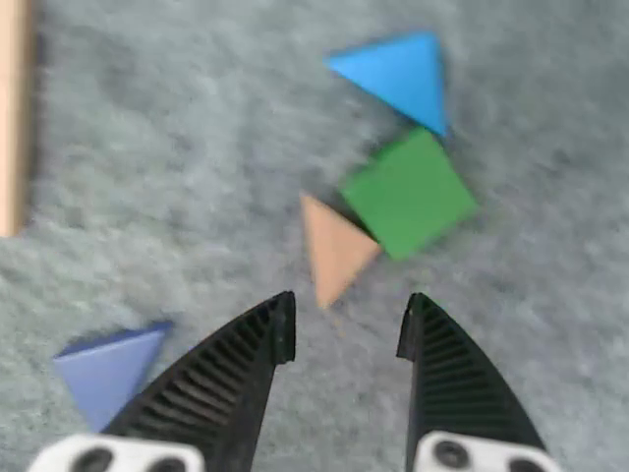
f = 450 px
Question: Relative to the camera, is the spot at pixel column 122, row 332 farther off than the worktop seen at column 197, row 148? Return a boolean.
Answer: true

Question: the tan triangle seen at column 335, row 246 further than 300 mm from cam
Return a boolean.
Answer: false

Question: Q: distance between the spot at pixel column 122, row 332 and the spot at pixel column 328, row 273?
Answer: The Euclidean distance from the spot at pixel column 122, row 332 to the spot at pixel column 328, row 273 measures 90 mm.

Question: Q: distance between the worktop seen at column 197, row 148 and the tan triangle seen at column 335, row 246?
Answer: The straight-line distance between the worktop seen at column 197, row 148 and the tan triangle seen at column 335, row 246 is 61 mm.

